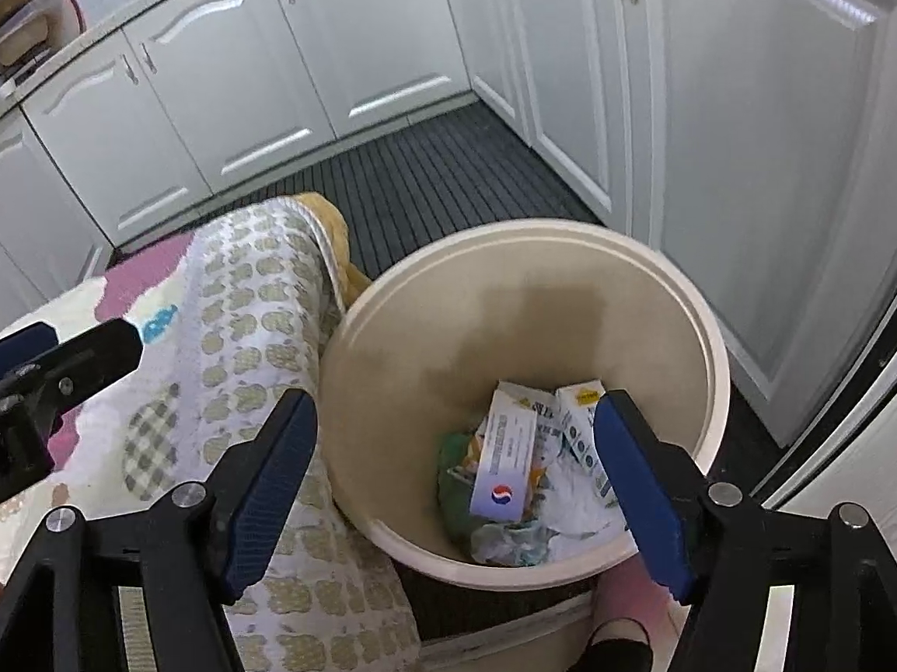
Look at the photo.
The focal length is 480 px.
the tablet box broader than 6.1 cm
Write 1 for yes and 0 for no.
0
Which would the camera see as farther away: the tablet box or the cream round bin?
the tablet box
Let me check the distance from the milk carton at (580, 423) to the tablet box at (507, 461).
I get 7.5 cm.
